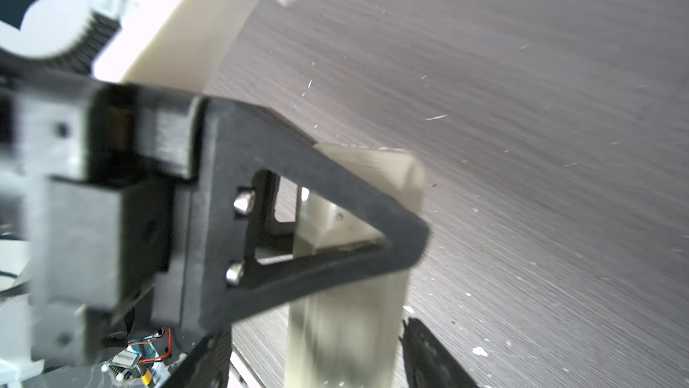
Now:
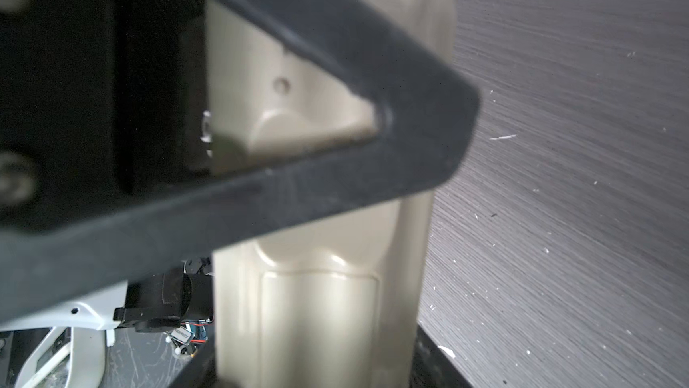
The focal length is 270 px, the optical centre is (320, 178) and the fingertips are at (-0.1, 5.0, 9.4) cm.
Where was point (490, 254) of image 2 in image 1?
[434, 219]
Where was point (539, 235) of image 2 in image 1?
[469, 198]
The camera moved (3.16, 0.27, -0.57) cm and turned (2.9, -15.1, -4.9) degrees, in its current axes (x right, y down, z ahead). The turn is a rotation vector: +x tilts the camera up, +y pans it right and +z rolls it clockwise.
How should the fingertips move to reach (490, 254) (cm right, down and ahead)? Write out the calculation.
In image 1: (434, 219)
Lens distortion: small
Corrected for the turn = (434, 219) rotated by (-2.9, 15.1, 4.9) degrees = (527, 256)
Shift in x = 527 − 490 = 37 px
Pixels from centre = 527 − 320 = 207 px
Depth = (focal length × move right − pixels from centre × move ahead) / shift = (270 × 3.16 − 207 × (-0.57)) / 37 = (853.2 − (-117.99)) / 37 = 971.19 / 37 = 26.2 cm
Right of the camera ≈ 16.7 cm
Down from the camera ≈ 6.9 cm
From the fingertips = (right, down, depth) − fingertips = (16.7, 6.9, 26.2) − (-0.1, 5.0, 9.4) = (16.8, 1.9, 16.8) cm
Between the fingers? no
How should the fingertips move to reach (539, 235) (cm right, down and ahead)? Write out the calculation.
In image 1: (469, 198)
Lens distortion: small
Corrected for the turn = (469, 198) rotated by (-2.9, 15.1, 4.9) degrees = (579, 237)
Shift in x = 579 − 539 = 40 px
Pixels from centre = 579 − 320 = 259 px
Depth = (focal length × move right − pixels from centre × move ahead) / shift = (270 × 3.16 − 259 × (-0.57)) / 40 = (853.2 − (-147.63)) / 40 = 1000.83 / 40 = 25.0 cm
Right of the camera ≈ 20.5 cm
Down from the camera ≈ 4.9 cm
From the fingertips = (right, down, depth) − fingertips = (20.5, 4.9, 25.0) − (-0.1, 5.0, 9.4) = (20.6, -0.1, 15.6) cm
Between the fingers? no
